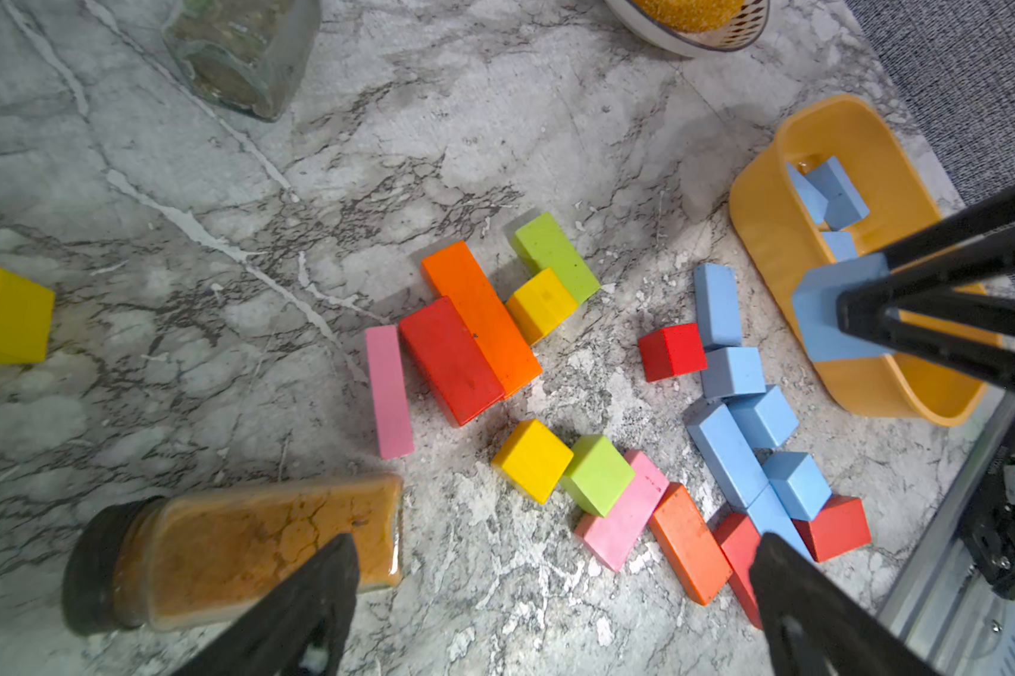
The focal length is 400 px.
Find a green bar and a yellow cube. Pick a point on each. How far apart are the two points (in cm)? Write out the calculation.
Green bar: at (542, 243), depth ≈ 25.0 cm
Yellow cube: at (533, 459), depth ≈ 20.3 cm
Gap in the image plane ≈ 11.2 cm
Depth gap = 25.0 - 20.3 = 4.7 cm
Straight-line distance = sqrt(gap in the image plane^2 + depth gap^2) = sqrt(11.2^2 + 4.7^2) = 12.1 cm
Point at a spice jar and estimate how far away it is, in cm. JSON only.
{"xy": [240, 30], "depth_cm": 19.1}
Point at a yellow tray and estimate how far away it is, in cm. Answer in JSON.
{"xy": [887, 387], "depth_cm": 27.7}
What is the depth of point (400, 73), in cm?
25.9
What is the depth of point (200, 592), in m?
0.140
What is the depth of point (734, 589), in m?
0.255
